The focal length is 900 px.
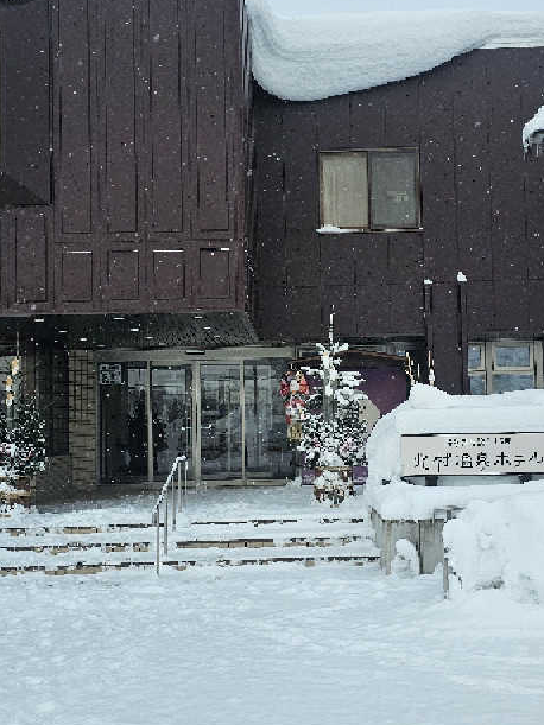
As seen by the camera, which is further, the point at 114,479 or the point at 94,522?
the point at 114,479

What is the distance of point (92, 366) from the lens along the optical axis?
57.4 ft

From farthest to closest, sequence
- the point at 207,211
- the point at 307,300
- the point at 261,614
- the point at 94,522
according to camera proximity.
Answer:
1. the point at 307,300
2. the point at 207,211
3. the point at 94,522
4. the point at 261,614

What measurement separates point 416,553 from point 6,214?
294 inches

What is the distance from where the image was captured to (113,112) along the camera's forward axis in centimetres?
1255

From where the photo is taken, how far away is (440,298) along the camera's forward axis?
15137 mm

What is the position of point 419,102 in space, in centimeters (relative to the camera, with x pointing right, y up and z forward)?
(251, 441, 1538)

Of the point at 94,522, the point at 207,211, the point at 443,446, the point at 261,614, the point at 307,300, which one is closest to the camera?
the point at 261,614

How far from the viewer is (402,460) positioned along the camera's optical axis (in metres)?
8.71

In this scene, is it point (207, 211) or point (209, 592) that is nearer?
point (209, 592)

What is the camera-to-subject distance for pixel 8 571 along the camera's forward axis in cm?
929

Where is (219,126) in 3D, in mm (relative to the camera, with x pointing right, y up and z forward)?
(-714, 3205, 12396)

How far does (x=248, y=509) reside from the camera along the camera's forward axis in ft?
38.9

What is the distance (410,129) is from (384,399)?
5368 mm

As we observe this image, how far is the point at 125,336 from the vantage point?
15.6m

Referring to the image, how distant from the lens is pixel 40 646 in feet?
20.7

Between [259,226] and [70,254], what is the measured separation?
13.4 feet

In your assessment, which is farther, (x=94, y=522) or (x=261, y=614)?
(x=94, y=522)

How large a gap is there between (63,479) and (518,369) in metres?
8.57

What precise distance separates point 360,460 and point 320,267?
4.01 m

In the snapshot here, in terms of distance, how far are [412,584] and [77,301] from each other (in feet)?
21.3

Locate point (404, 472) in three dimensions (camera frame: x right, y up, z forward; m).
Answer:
(1.28, -1.07, 8.68)

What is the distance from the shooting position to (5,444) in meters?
11.6
